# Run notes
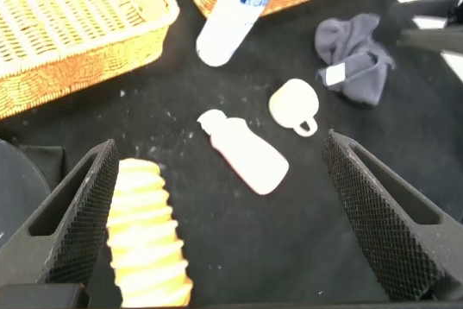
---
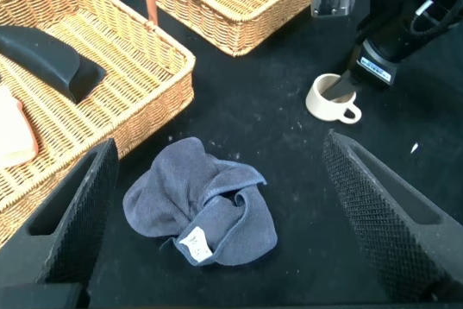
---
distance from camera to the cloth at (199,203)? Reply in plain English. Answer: The camera is 10.5 in from the cloth at (199,203).
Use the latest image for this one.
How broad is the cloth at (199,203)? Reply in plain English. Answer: Around 5.9 in, I'd say.
